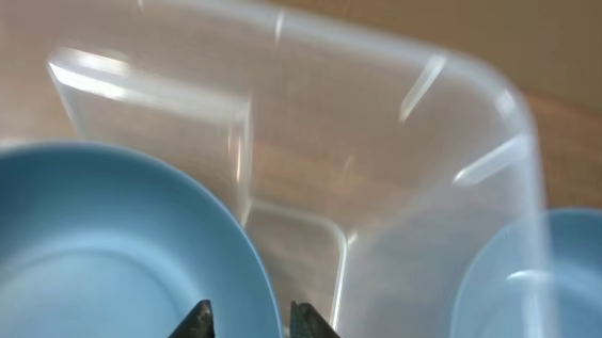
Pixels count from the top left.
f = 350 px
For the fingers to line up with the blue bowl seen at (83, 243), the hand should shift 0.084 meters left.
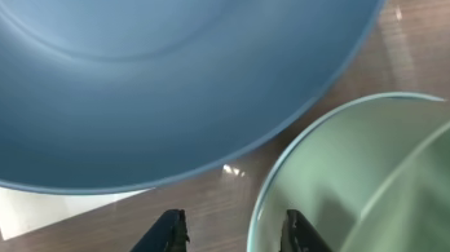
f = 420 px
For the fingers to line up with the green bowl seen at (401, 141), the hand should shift 0.050 meters right.
